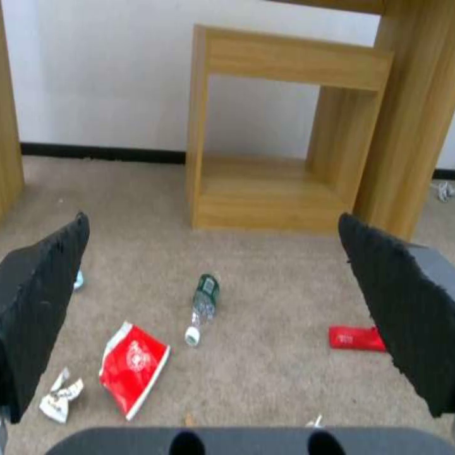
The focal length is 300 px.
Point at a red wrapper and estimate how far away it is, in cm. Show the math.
Location: (134, 359)
Edges: (104, 356), (152, 385)
Span in pixels = √((152 - 104)² + (385 - 356)²) = 56 px
Physical span ≈ 10.1 cm
Distance from the camera = focal length · physical span / span in pixels = 300 · 10.1 / 56 = 54.1 cm
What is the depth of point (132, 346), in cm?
60.2
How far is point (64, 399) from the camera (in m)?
0.544
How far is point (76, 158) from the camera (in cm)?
139.8
